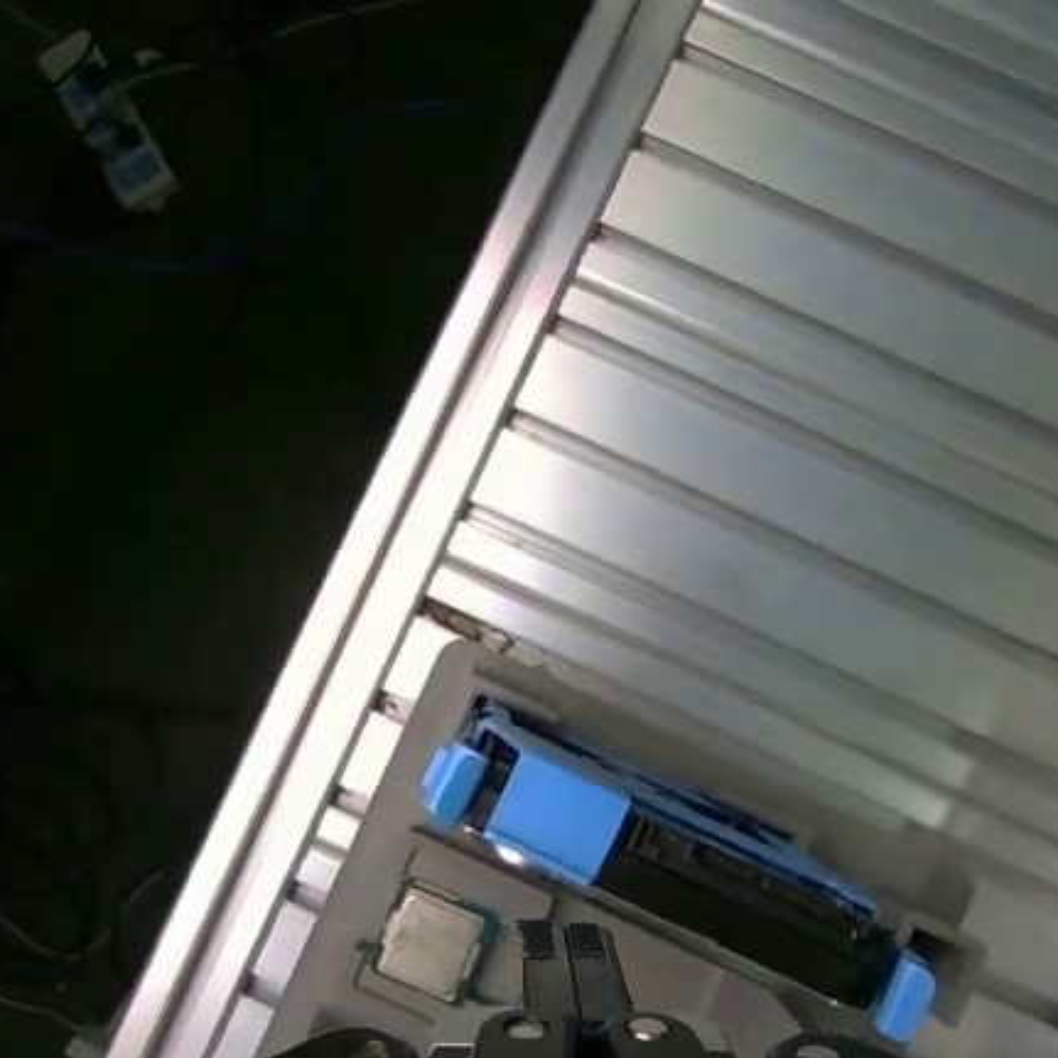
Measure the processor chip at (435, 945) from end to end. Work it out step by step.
Actual size ~ 3.5 cm
Opposite edges: (385, 924), (475, 963)
Apparent size = sqrt((475 - 385)**2 + (963 - 924)**2) = 98 px
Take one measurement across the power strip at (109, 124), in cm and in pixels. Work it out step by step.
Actual size ~ 7.6 cm
Opposite edges: (84, 140), (137, 108)
Apparent size = sqrt((137 - 84)**2 + (140 - 108)**2) = 62 px
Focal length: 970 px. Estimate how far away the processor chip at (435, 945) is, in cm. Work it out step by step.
Depth = focal length * actual size / apparent size = 970 * 3.5 / 98 = 34.6 cm
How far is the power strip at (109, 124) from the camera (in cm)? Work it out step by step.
Depth = focal length * actual size / apparent size = 970 * 7.6 / 62 = 118.9 cm
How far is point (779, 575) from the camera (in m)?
0.370
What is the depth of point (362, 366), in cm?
121.3
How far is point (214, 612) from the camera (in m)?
1.199
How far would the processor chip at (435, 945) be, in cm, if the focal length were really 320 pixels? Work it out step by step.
Depth = focal length * actual size / apparent size = 320 * 3.5 / 98 = 11.4 cm
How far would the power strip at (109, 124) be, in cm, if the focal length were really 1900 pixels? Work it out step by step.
Depth = focal length * actual size / apparent size = 1900 * 7.6 / 62 = 232.9 cm
